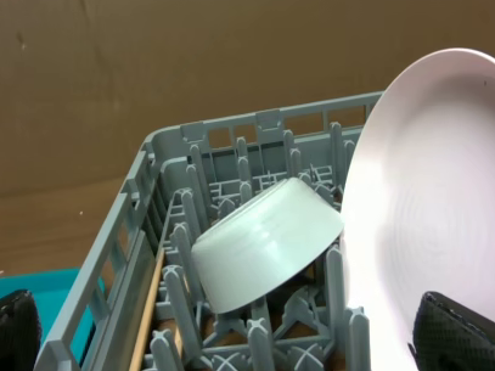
Would the plate located at (465, 200) be left of centre in a horizontally flipped copy of this image?
Answer: yes
Which way should the camera turn, right or left, for the plate located at (465, 200) to leave the frame before whatever is at the centre of the current view does?
Answer: left
